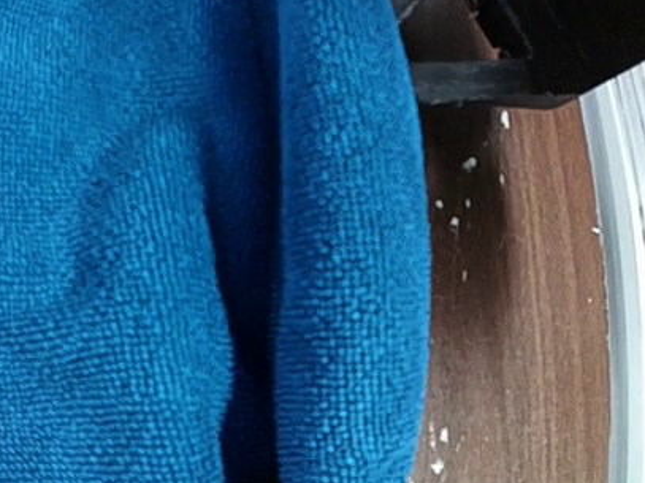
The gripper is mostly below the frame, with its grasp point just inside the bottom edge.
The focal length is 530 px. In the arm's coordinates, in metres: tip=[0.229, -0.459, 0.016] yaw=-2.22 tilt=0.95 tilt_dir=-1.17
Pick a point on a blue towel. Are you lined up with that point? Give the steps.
Blue towel: at (121, 241)
Where the gripper would land, going straight down: (318, 473)
Offset right in the image ≈ -0.045 m
Offset up in the image ≈ 0.039 m
Image right, in the arm's axes = (cos(yaw), sin(yaw)) = (cos(-2.22), sin(-2.22)) = (-0.605, -0.797)
Image up, in the arm's axes = (-sin(yaw), cos(yaw)) = (0.797, -0.605)
Move = offset right × image right + offset up × image up = -0.045 × (-0.605, -0.797) + 0.039 × (0.797, -0.605) = (0.058, 0.012) m
New position = tip + move = (0.229, -0.459) + (0.058, 0.012) = (0.287, -0.447) m
Length of the move = √(0.058² + 0.012²) = 0.059 m
Lined up (within 0.02 m)? 0.059 ≥ 0.02, so no
